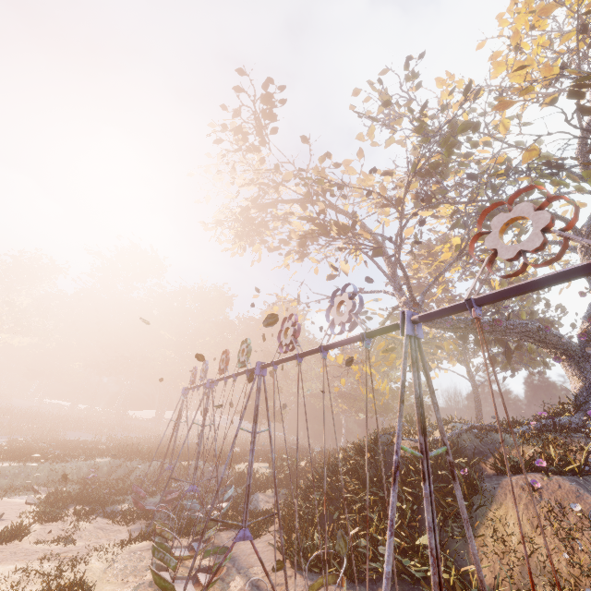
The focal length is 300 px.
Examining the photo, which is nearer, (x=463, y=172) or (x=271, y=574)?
(x=271, y=574)

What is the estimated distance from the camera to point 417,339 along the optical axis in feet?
15.7

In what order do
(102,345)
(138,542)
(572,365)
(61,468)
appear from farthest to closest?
1. (102,345)
2. (61,468)
3. (572,365)
4. (138,542)

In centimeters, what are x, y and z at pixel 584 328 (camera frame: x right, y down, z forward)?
(1443, 164, 1478)

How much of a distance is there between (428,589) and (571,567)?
353 centimetres

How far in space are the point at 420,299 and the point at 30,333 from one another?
68.3 meters

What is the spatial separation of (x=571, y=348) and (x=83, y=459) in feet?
104

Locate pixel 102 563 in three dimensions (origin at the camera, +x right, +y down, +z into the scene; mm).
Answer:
(-6225, 8674, 9555)

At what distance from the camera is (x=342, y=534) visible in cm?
597

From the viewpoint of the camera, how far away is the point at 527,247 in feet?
11.7

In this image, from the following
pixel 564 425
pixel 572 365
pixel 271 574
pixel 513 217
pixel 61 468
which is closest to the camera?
pixel 513 217

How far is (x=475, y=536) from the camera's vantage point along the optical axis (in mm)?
9094

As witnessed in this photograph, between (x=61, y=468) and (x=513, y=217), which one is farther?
(x=61, y=468)

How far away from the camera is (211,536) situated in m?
11.2

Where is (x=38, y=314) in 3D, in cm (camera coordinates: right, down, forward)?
(-4814, 354, 5531)

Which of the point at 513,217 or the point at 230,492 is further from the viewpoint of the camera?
the point at 230,492

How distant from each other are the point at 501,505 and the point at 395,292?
13.3 m

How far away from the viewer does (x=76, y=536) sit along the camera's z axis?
11695 millimetres

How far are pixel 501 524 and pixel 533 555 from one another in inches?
41.9

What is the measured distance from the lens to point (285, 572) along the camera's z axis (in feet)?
26.6

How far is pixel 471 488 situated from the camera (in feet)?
34.0

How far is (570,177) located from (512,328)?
7317 mm

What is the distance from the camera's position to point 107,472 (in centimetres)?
2223
